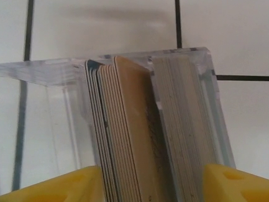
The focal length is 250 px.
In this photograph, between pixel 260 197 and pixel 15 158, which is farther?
pixel 15 158

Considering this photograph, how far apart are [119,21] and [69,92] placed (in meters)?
0.058

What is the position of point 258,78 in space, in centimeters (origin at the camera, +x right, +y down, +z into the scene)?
(9.1, -1.6, 17.4)

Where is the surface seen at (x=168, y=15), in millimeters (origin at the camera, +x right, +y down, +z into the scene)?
(24, -61, 171)

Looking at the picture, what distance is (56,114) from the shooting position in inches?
6.03

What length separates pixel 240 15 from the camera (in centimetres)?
17.9

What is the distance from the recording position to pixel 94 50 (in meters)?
0.161

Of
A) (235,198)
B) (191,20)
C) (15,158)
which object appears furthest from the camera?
(191,20)

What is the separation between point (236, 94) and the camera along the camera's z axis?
17.0 cm

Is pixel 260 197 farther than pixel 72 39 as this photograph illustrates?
No

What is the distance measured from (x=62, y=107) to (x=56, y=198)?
0.087m

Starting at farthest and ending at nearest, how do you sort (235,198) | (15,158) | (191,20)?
(191,20) → (15,158) → (235,198)

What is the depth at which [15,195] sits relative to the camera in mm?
72

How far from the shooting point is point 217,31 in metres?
0.175

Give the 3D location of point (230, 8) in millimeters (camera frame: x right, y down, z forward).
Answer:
(73, -70, 178)

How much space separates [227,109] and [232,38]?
0.176 feet

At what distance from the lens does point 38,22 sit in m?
0.158

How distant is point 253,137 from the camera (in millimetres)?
168

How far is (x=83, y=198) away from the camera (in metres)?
0.072

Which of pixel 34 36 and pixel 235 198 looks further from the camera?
pixel 34 36

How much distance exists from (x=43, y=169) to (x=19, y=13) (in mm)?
99

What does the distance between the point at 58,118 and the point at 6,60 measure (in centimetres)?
4.8

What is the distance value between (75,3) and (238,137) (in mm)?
144
